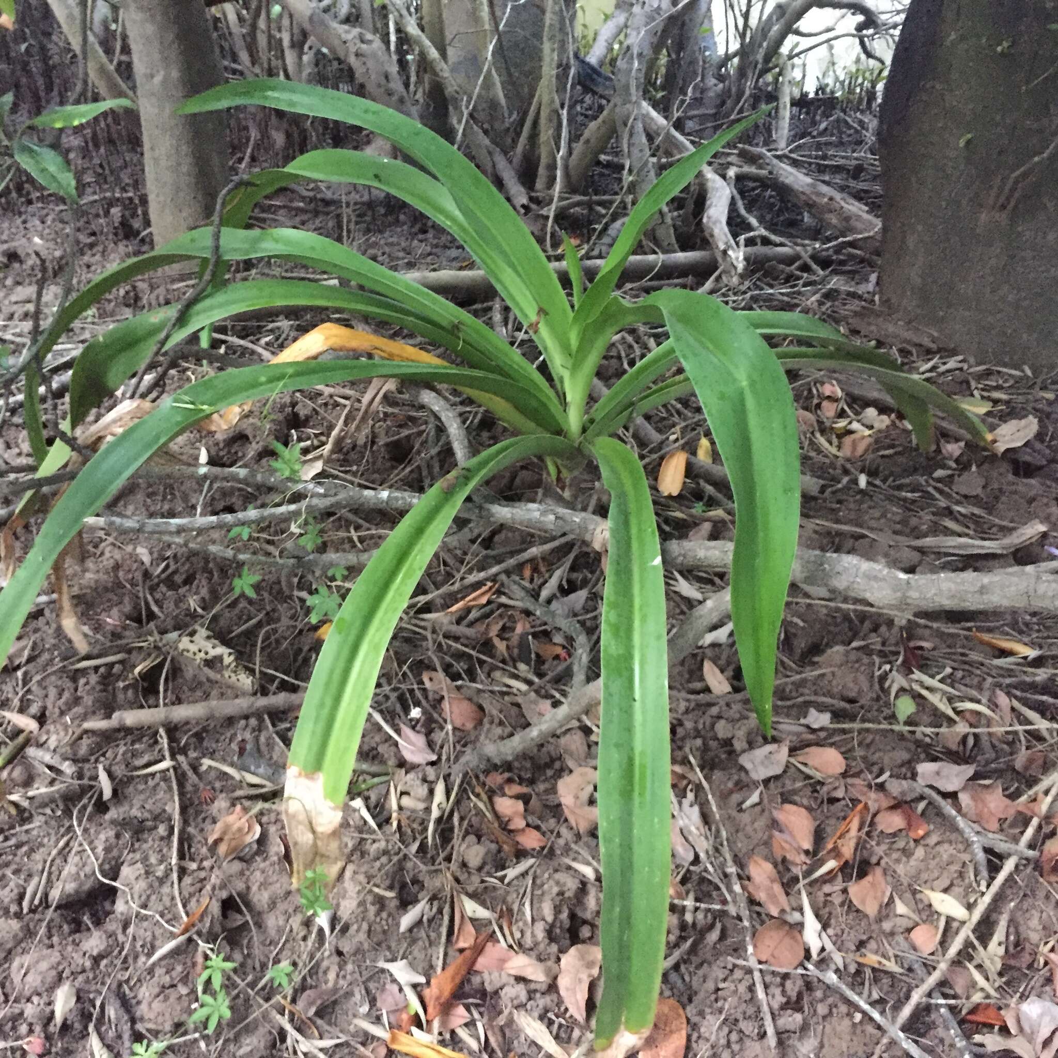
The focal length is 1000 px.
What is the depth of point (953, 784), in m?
0.984
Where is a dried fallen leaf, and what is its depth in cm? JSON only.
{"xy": [578, 977], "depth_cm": 88.5}
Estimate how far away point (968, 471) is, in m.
1.317
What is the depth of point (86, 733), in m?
1.049
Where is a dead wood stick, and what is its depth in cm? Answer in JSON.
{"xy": [627, 275], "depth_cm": 164.3}
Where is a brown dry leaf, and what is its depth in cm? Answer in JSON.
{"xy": [451, 979], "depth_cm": 89.5}
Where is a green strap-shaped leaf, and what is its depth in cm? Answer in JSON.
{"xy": [631, 751], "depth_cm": 75.9}
